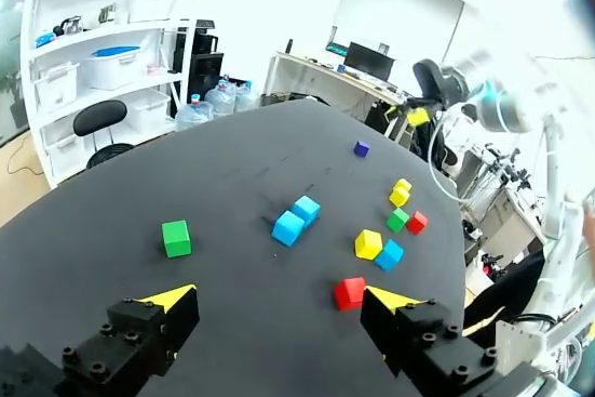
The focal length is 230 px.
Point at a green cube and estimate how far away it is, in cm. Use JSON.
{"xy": [176, 236], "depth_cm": 23.8}
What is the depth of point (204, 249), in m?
0.269
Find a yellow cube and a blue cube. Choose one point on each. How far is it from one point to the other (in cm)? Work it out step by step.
Yellow cube: pixel (368, 243), depth ~ 30.2 cm
Blue cube: pixel (288, 225), depth ~ 29.2 cm
Offset across the image ~ 11.8 cm
Depth offset = 30.2 - 29.2 = 1.0 cm
Distance = sqrt(offset across the image**2 + depth offset**2) = sqrt(11.8**2 + 1.0**2) = 11.8 cm
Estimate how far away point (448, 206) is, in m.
0.530
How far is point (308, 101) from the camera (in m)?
0.821
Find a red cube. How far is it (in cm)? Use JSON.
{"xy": [349, 292], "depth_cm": 24.0}
